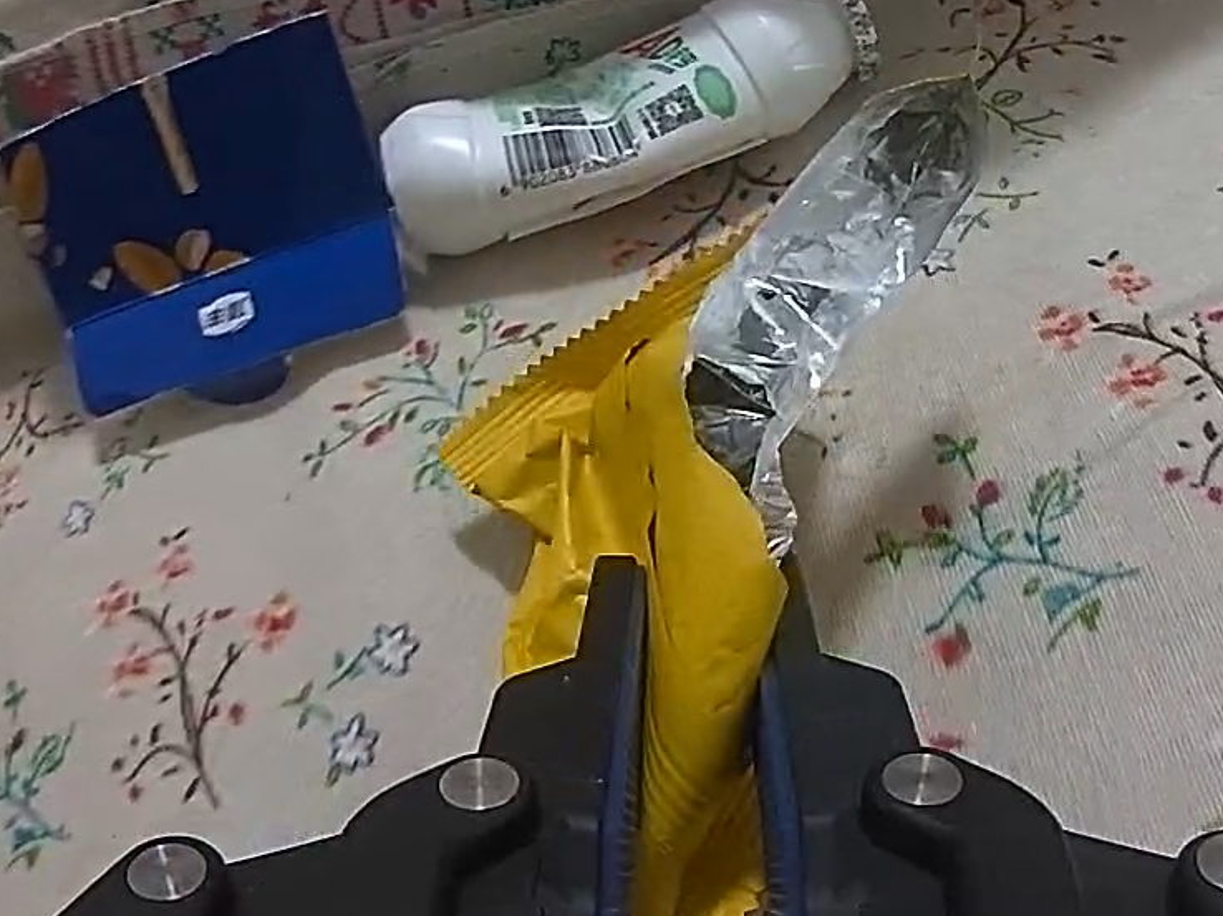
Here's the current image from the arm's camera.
### How far does the yellow wrapper lie from the point of view of this shot, in cm?
15.8 cm

### Estimate the actual length of the white bottle. I need it in cm.
11.3 cm

### Camera distance of the white bottle, in cm?
21.5 cm

### Could you estimate how far the torn blue box is from the camera, in cm?
20.9 cm

